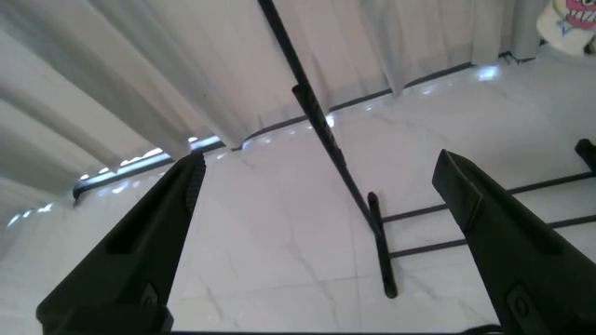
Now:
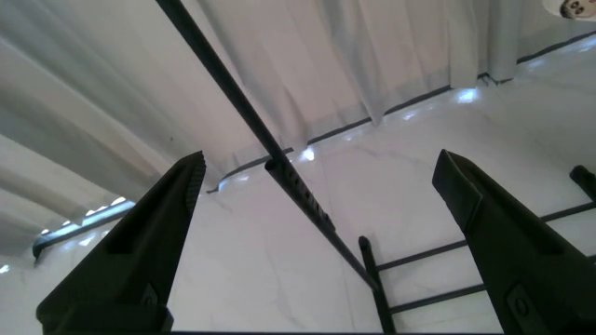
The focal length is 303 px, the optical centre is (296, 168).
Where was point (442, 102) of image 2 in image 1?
[462, 78]
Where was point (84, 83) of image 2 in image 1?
[135, 33]
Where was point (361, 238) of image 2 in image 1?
[370, 194]
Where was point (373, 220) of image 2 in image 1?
[384, 180]
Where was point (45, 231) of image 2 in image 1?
[84, 176]
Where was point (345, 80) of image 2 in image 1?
[370, 50]
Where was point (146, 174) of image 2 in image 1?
[178, 129]
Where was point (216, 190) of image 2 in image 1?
[240, 148]
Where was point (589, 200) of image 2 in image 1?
[589, 170]
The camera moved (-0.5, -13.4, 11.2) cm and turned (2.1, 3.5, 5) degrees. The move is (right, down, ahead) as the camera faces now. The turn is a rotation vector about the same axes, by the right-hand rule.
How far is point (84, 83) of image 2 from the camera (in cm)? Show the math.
Same point in image 1: (135, 33)
Lens distortion: small
Without the rotation = (135, 33) rotated by (-2.1, -3.5, -5) degrees = (102, 57)
Parallax in y = 57 - 83 = -26 px
Pixels from centre = 57 - 168 = -111 px
Depth = (focal length × move down - pixels from centre × move ahead) / parallax = (303 × (-13.4) - (-111) × 11.2) / (-26) = (-4060.2 - (-1243.2)) / (-26) = -2817 / (-26) = 108.3 cm
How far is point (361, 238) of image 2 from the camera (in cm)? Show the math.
Same point in image 1: (370, 194)
Lens distortion: small
Without the rotation = (370, 194) rotated by (-2.1, -3.5, -5) degrees = (353, 199)
Parallax in y = 199 - 238 = -39 px
Pixels from centre = 199 - 168 = 31 px
Depth = (focal length × move down - pixels from centre × move ahead) / parallax = (303 × (-13.4) - 31 × 11.2) / (-39) = (-4060.2 - 347.2) / (-39) = -4407.4 / (-39) = 113.0 cm
